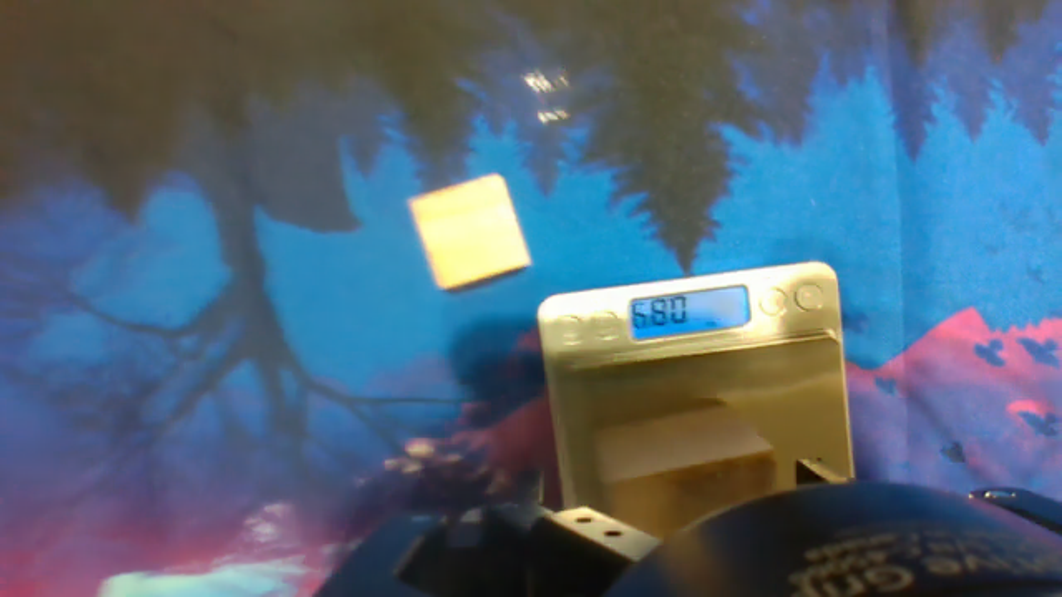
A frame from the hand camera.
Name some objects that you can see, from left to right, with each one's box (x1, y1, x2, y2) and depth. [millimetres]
wooden block: [410, 174, 531, 290]; 238 mm
digital scale: [538, 262, 855, 534]; 266 mm

